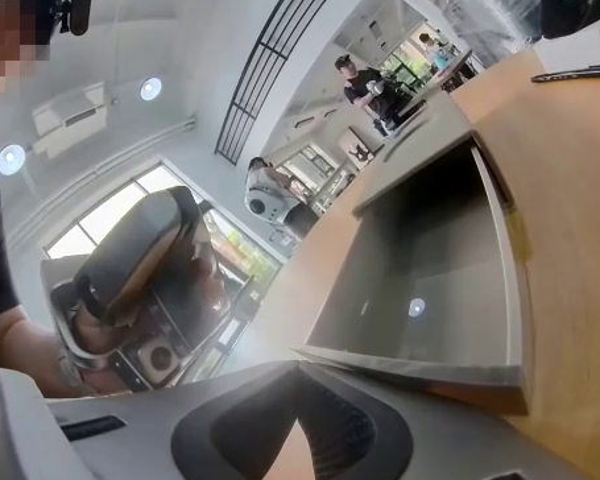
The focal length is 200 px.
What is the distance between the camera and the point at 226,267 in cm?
509.8

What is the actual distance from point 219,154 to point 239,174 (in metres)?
0.971

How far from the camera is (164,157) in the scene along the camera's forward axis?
5045 millimetres

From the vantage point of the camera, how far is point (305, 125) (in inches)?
276.01

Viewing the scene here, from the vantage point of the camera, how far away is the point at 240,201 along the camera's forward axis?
581.5 cm

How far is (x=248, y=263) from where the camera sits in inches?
215.29

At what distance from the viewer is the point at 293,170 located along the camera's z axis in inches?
313.40

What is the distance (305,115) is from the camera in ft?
19.991

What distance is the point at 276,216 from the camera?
2671mm

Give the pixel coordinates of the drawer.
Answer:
(441,269)

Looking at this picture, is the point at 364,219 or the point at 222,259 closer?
the point at 364,219

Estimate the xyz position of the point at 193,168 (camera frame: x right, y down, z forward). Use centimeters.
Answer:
(-317.1, -218.1, 542.5)

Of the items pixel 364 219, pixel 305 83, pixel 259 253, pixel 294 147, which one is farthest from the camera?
pixel 294 147

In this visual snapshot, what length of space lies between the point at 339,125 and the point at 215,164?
5.660 meters

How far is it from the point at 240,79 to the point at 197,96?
5.589 feet

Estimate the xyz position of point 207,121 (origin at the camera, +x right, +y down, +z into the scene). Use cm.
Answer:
(-285.2, -370.9, 546.6)

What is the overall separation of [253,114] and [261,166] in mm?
3410

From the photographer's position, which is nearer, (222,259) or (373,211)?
(373,211)
